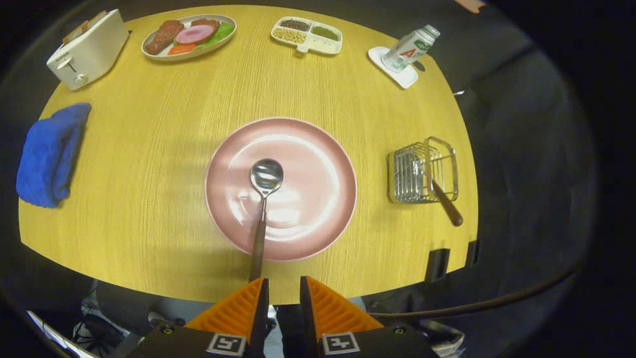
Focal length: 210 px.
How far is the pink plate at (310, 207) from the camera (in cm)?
28.1
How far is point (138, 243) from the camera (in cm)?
23.6
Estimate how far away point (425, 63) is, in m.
0.461
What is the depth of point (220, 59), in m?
0.303
